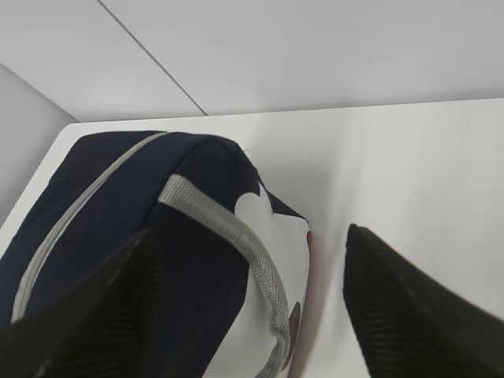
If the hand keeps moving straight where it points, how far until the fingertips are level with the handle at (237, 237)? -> 9.4 cm
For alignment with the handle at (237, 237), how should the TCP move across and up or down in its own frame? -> left by 0.6 cm / down by 5.6 cm
